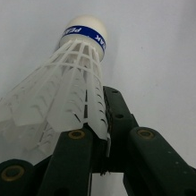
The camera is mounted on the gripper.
### Depth comparison between pixel (174, 78) and the white plastic shuttlecock at (71, 87): which is farther? Tell me briefly.
Pixel (174, 78) is deeper.

### What's the z-distance of the feathers at (99, 123) from the camera? Tell me briefly.
8.3 cm, roughly.

### Please compare pixel (94, 193) and pixel (86, 58) and say which is nearer to the camera. Tell me briefly.
Pixel (86, 58) sits closer.

### how far is it the white plastic shuttlecock at (71, 87) to pixel (111, 175)
Tell me briefly.
6.1 cm or so.

### More than 8 cm between the camera and pixel (148, 37)? Reply YES or NO.
YES.

### Pixel (85, 164) is how far from the camera? Tell me briefly.
It's 5.9 cm away.

### Depth estimate for pixel (63, 177), please. Tell me briefly.
It's 5.3 cm away.

### Please report the distance between the lens and pixel (111, 175). Tell me briefly.
Depth: 11.3 cm.

